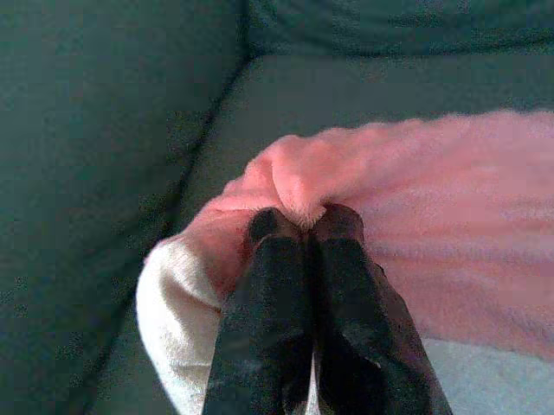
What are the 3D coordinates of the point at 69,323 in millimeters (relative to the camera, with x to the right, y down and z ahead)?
(-112, 62, 186)

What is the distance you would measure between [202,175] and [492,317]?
0.25 metres

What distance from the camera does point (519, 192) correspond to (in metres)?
0.11

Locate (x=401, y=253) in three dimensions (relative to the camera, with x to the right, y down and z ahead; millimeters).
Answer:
(34, 13, 99)

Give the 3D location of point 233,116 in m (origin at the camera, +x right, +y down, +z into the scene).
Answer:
(-0.045, -0.088, 0.339)

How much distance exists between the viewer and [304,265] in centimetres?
7.2

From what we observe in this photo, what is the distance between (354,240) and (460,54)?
33.9 centimetres

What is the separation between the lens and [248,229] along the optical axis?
9.0 cm

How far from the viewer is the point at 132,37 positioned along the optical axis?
0.25 meters

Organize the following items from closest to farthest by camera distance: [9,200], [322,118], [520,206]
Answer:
[520,206] → [9,200] → [322,118]

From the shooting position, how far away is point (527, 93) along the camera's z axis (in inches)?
11.27

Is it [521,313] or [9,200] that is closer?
[521,313]

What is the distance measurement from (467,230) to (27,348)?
198 mm

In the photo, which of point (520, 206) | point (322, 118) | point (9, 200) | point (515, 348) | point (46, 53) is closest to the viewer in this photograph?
point (515, 348)

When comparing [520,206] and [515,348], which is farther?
[520,206]

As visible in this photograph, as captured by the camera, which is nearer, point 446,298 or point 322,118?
point 446,298

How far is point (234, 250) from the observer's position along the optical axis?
0.08m

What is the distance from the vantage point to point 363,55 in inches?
14.20

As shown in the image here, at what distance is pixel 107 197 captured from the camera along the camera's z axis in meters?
0.21

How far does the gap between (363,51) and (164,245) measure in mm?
337

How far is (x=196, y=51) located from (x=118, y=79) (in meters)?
0.09

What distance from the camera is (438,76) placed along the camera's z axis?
0.32 metres

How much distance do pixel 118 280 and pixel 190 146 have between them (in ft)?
0.39
